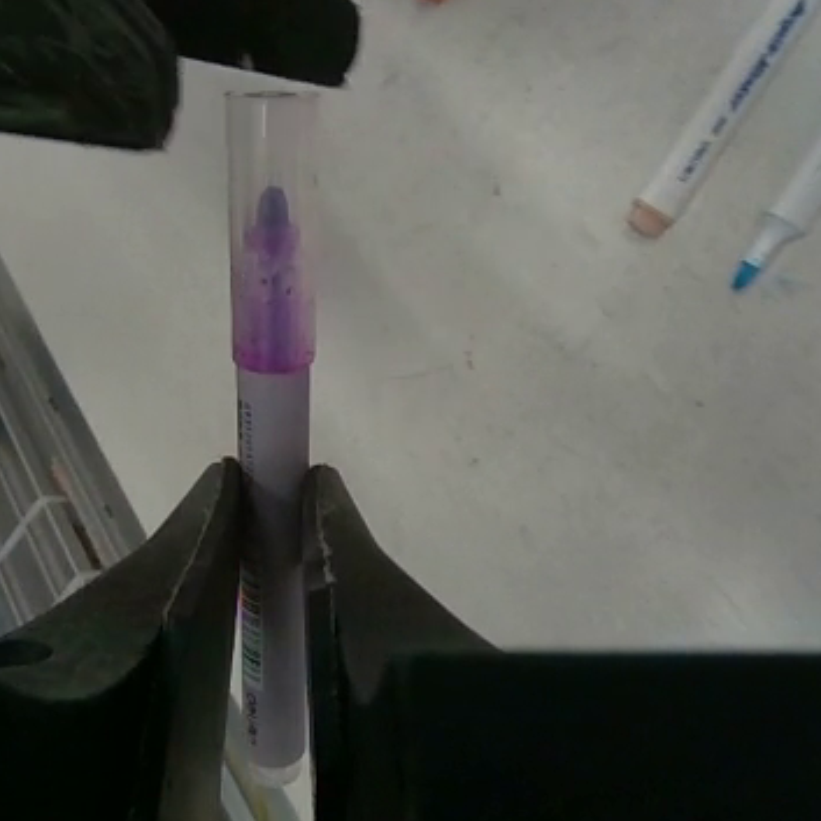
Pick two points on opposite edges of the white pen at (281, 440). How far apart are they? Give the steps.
Physical span ≈ 1.0 cm
Opposite edges: (238, 440), (308, 440)
Span in pixels = 308 − 238 = 70 px
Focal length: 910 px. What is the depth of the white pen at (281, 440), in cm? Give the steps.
Distance = focal length × physical span ÷ span in pixels = 910 × 1.0 ÷ 70 = 13.0 cm
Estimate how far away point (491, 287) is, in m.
0.299
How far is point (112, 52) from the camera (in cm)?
11.0
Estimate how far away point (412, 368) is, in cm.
31.4
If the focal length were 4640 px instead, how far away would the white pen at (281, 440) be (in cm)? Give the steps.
Distance = focal length × physical span ÷ span in pixels = 4640 × 1.0 ÷ 70 = 66.3 cm
